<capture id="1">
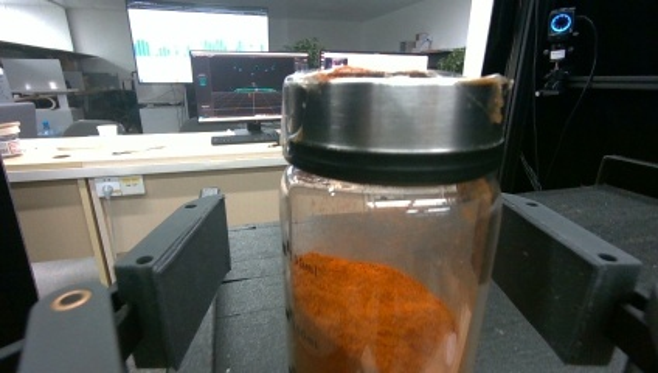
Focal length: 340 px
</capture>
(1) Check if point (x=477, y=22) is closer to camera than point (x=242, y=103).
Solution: No.
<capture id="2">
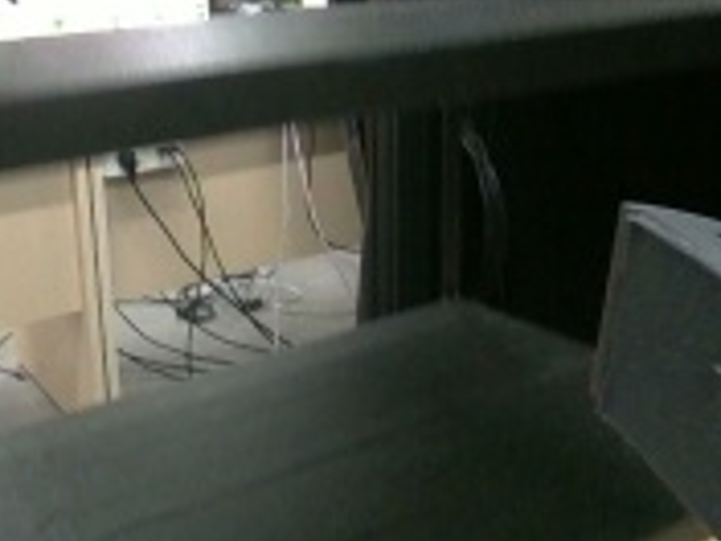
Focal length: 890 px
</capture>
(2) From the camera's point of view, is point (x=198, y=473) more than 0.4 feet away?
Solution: Yes.
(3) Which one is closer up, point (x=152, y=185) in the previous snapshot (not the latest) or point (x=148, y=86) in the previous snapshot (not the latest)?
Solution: That's point (x=152, y=185) in the previous snapshot (not the latest).
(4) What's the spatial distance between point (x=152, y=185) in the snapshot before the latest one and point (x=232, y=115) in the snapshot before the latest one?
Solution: They're about 1.6 feet apart.
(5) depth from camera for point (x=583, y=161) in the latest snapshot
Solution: Maybe 4.3 feet.
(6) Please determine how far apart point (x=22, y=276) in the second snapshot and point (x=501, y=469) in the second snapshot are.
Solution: About 4.3 feet apart.
